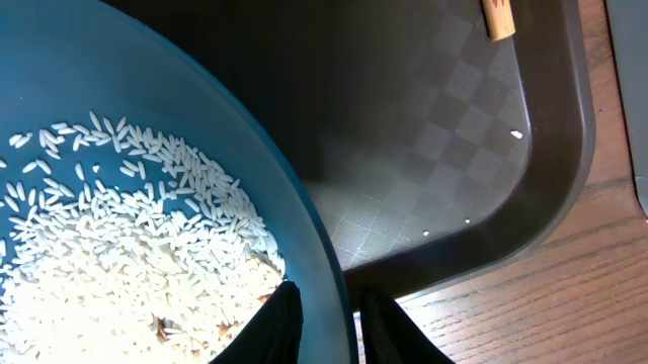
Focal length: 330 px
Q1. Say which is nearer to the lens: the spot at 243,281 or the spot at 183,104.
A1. The spot at 183,104

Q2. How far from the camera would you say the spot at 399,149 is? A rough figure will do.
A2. About 5 in

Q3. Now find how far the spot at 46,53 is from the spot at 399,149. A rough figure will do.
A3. About 5 in

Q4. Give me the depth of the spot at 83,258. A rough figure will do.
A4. About 5 in

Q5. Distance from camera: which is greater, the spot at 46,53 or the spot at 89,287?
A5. The spot at 89,287

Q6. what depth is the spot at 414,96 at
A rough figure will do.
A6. About 5 in

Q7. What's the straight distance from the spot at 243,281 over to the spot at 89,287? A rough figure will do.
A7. About 2 in

